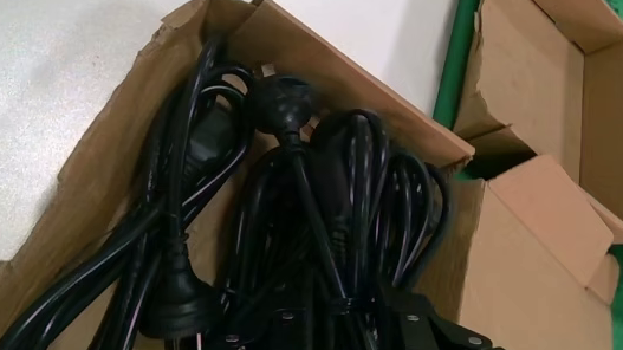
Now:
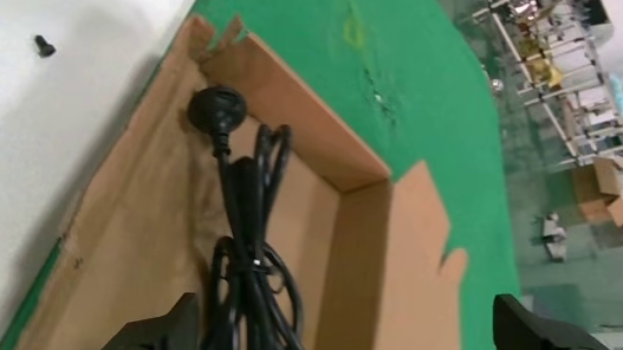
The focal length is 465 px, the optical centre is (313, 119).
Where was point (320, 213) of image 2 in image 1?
[573, 66]
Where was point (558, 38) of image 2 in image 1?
out of view
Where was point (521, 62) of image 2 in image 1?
out of view
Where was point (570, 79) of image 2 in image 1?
out of view
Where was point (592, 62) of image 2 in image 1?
out of view
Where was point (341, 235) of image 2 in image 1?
[590, 81]
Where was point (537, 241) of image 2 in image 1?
out of view
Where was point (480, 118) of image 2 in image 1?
out of view
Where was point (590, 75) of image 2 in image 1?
out of view
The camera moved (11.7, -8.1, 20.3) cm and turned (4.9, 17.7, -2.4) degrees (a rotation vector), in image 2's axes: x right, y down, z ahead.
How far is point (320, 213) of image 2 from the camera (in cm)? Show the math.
Match in image 1: (573, 66)
Lens distortion: small
Without the rotation = (573, 66) rotated by (-4.9, -17.7, 2.4) degrees = (408, 117)
Shift in y = 117 - 213 = -96 px
Pixels from centre = 117 - 119 = -2 px
Depth = (focal length * move down - pixels from centre * move ahead) / shift = (465 * (-8.1) - (-2) * 20.3) / (-96) = (-3766.5 - (-40.6)) / (-96) = -3725.9 / (-96) = 38.8 cm
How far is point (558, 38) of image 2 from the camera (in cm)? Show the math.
Match in image 1: out of view, so can't triangulate
Depth by eye: about 442.5 cm
